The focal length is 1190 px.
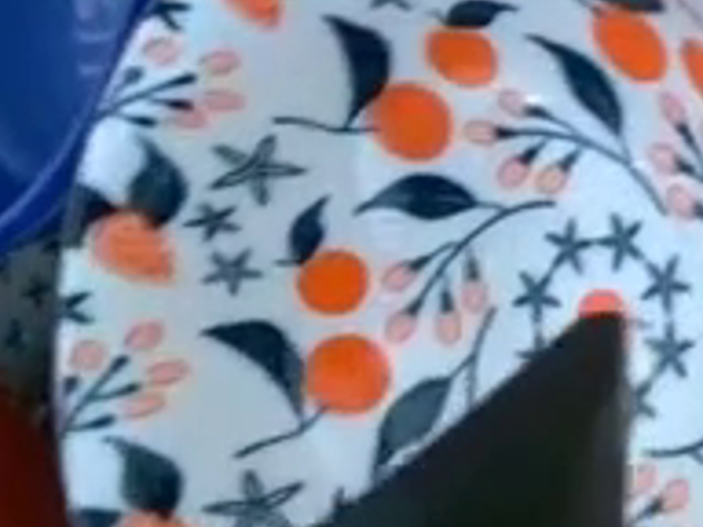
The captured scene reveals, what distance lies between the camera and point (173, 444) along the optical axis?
0.599ft

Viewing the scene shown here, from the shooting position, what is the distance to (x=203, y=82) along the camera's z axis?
0.583 ft

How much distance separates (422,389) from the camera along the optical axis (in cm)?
18.5

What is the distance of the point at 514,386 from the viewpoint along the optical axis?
0.293 ft

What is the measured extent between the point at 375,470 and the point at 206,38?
6.8cm

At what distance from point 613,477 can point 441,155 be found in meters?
0.094

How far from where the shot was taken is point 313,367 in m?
0.189

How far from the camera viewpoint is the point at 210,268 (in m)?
0.187

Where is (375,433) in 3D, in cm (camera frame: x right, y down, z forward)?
(0.4, 2.6, 18.8)

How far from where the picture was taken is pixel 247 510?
0.181 m

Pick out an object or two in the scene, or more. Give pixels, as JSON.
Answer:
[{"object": "floral bowl", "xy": [485, 232]}]

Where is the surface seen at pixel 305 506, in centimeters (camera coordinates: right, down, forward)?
(-0.6, 3.5, 18.4)

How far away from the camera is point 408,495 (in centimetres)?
7.4

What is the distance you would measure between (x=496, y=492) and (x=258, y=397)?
117 mm
